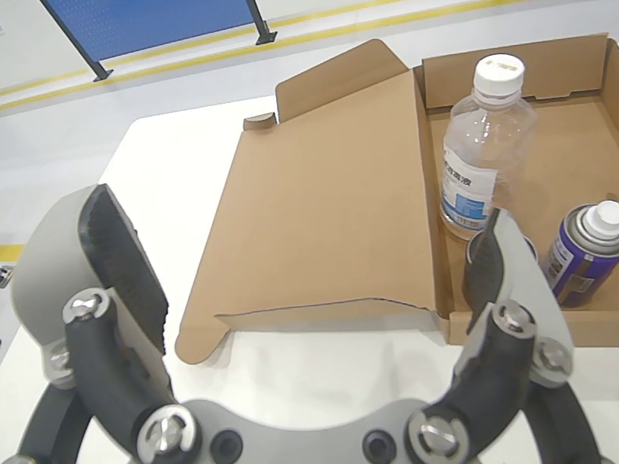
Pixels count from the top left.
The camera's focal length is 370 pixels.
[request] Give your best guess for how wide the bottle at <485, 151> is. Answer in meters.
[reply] 0.059 m
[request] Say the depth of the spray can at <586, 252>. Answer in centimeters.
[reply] 23.7 cm
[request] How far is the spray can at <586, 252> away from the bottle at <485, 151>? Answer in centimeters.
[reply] 9.3 cm
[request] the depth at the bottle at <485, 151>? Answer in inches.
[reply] 10.3 in
